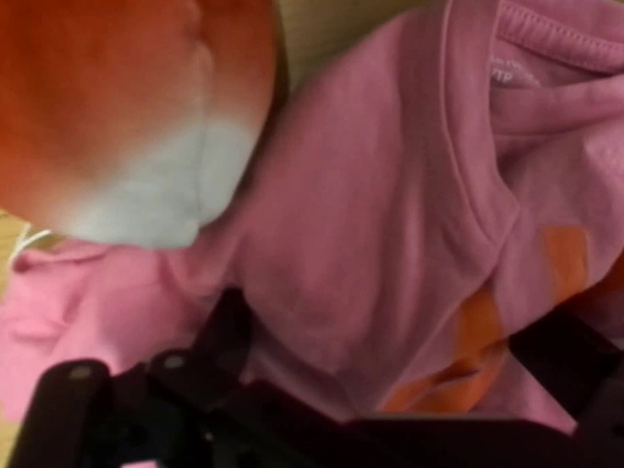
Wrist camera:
Question: Range to point (532, 386), in centimetres? Number only.
Answer: 14.7

Question: How much is the distance from point (88, 442) to point (159, 55), in centimetres? Number only.
Answer: 6.8

Question: Which would the camera see as farther away: point (263, 43) or point (107, 121)?
Answer: point (263, 43)

Question: Is point (134, 408) nearer to the camera than point (159, 55), or the other way round?
Answer: point (159, 55)

Question: Which one is deeper in the image, point (88, 442) or point (424, 269)?
Answer: point (424, 269)

